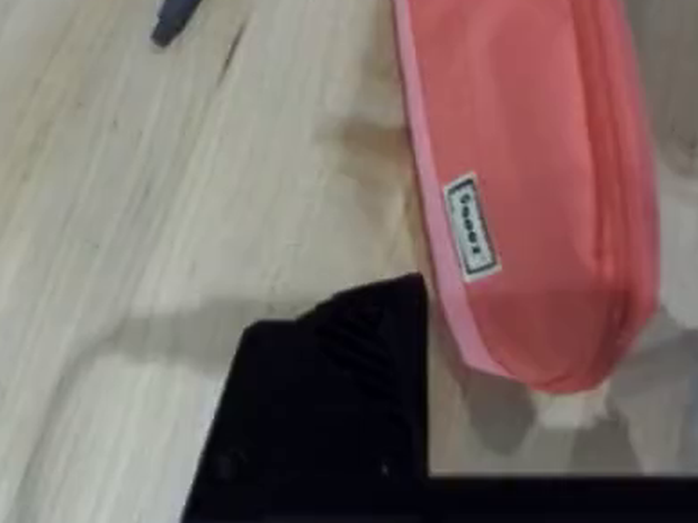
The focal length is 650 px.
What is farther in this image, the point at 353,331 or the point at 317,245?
the point at 317,245

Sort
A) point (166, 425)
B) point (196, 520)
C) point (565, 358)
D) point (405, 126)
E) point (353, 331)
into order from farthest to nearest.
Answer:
point (405, 126) > point (166, 425) > point (565, 358) > point (353, 331) > point (196, 520)

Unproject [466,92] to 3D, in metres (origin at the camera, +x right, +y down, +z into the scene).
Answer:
(0.043, -0.062, 0.236)

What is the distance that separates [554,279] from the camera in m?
0.203

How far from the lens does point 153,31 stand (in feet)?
0.938

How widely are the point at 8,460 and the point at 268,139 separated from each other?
15.6 centimetres

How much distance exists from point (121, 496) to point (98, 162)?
131mm

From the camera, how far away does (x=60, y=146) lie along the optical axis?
0.282 meters

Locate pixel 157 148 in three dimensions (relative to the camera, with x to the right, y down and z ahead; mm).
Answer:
(-79, -47, 282)

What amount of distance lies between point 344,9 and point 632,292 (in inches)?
7.29

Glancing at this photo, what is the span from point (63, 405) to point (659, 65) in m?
0.293

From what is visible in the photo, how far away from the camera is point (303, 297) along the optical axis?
0.270 m

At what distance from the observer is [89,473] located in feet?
0.845

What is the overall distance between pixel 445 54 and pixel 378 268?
9.0cm

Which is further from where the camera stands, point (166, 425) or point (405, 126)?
point (405, 126)

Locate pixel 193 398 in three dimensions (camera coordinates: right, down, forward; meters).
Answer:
(-0.059, 0.053, 0.263)

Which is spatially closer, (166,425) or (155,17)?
(166,425)

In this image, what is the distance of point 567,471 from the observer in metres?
0.257

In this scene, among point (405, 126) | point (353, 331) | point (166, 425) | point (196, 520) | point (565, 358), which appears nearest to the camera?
point (196, 520)

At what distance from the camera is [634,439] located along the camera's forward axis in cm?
25.9

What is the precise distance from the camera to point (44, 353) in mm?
266

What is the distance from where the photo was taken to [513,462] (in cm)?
25.8

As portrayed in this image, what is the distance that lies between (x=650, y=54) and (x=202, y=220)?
0.712ft
